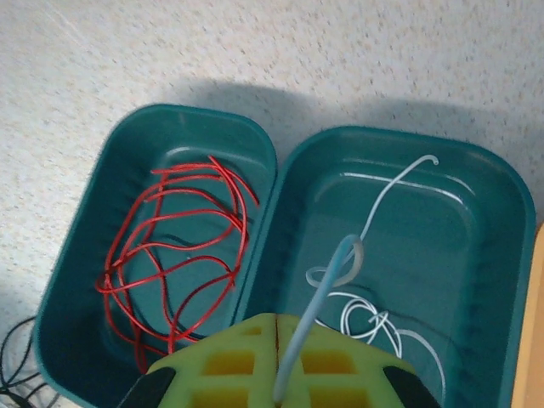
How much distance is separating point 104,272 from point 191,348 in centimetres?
28.6

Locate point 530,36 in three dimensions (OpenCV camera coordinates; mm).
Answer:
(224, -148, 287)

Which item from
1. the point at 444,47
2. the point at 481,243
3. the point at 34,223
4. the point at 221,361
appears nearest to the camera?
the point at 221,361

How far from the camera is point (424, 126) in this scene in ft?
0.96

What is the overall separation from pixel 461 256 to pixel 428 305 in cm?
4.6

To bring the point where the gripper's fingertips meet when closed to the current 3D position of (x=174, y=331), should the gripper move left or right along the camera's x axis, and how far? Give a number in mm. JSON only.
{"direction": "left", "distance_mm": 89}

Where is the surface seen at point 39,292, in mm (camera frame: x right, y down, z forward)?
(-252, 92, 355)

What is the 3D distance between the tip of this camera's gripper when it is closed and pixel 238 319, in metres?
0.14

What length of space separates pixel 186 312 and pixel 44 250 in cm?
19.3

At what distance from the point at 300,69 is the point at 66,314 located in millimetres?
317

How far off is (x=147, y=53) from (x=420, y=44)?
0.996 ft

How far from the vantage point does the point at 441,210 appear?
0.876 ft

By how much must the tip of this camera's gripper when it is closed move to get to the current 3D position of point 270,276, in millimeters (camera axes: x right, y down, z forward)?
(-3, 19, 166)

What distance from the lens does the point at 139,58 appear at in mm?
398

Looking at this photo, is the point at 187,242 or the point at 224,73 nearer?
the point at 187,242

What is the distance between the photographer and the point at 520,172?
26.4 cm

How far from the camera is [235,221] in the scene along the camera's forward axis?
30.6 centimetres

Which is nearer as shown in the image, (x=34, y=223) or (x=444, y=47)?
(x=444, y=47)

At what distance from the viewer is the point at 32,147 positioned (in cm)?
40.9

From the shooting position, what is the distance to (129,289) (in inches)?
12.69

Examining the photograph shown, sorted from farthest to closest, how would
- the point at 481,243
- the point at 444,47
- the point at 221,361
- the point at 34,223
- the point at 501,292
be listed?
the point at 34,223 → the point at 444,47 → the point at 481,243 → the point at 501,292 → the point at 221,361

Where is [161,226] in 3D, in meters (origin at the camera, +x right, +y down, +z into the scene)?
(-0.111, 0.019, 0.331)

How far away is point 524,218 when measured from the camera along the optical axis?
7.82 inches

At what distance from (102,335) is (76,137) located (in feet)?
0.76

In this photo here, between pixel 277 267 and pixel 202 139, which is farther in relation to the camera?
pixel 202 139

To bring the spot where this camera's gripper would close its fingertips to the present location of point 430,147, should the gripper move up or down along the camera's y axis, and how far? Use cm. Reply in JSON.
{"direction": "up", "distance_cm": 7.6}

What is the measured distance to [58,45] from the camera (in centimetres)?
44.1
